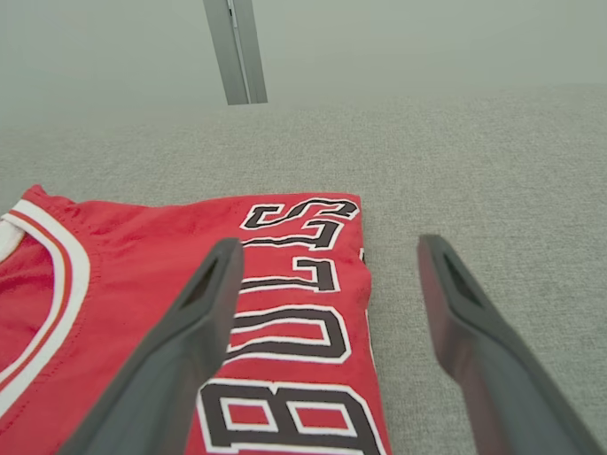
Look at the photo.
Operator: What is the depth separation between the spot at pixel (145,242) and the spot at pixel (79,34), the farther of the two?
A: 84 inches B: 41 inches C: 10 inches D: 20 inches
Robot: D: 20 inches
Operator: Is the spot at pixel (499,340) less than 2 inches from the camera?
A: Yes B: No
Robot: B: No
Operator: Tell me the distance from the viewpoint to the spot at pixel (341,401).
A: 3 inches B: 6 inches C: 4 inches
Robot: B: 6 inches
